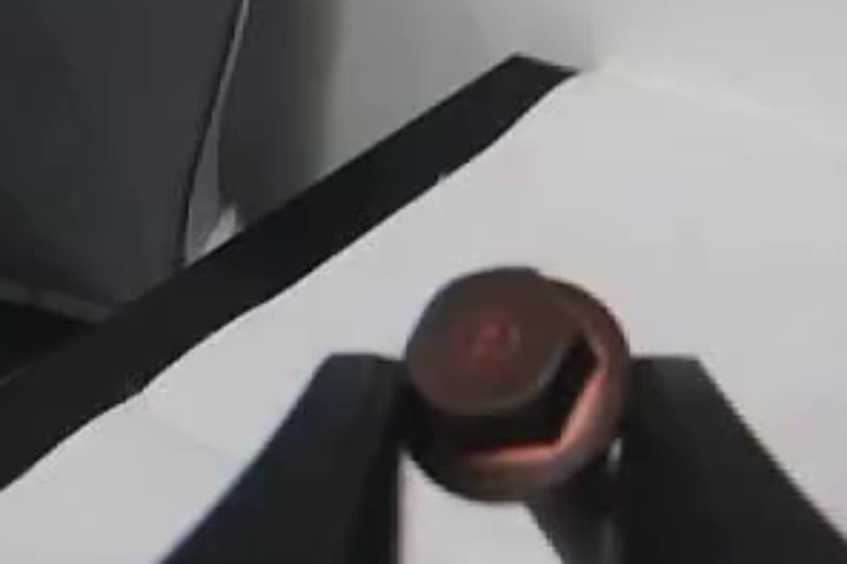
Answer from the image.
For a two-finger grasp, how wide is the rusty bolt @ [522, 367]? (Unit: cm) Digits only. 1.7
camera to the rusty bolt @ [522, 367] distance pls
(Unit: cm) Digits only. 10.8
